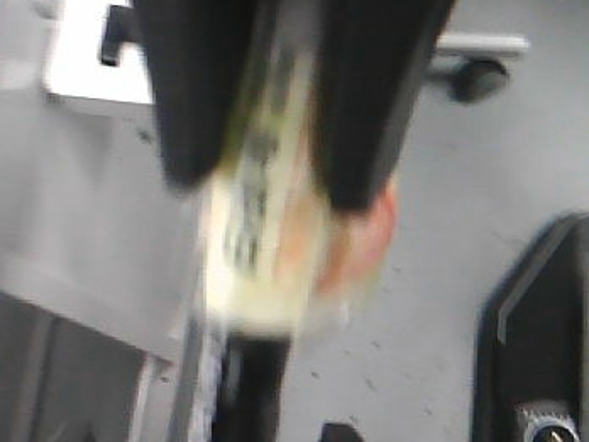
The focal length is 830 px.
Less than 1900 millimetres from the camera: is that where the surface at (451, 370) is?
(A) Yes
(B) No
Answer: A
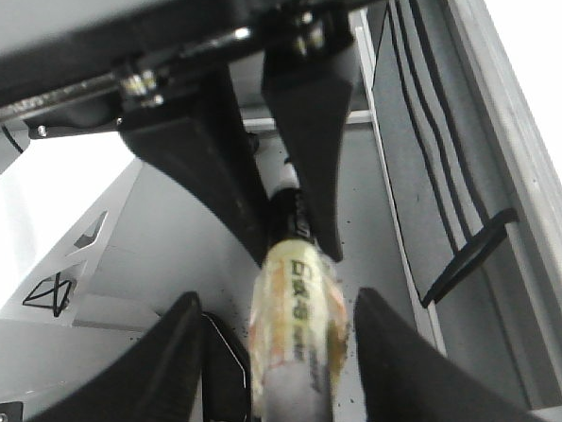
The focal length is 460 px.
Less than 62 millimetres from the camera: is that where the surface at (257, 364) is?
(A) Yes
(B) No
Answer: B
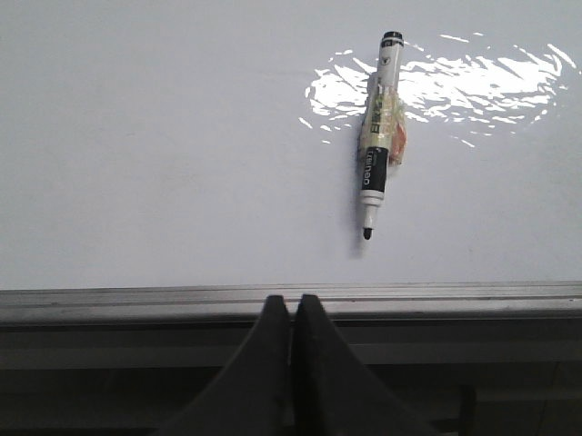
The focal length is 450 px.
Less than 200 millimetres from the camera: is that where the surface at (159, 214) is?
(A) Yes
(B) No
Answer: B
